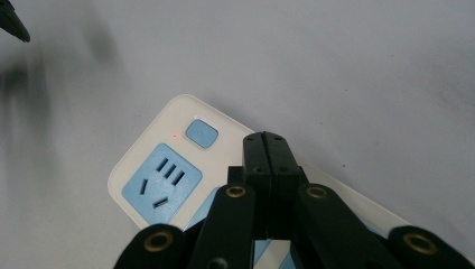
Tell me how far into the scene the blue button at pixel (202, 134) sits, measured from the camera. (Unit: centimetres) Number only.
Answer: 12.8
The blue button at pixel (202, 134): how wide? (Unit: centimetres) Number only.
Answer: 1.2
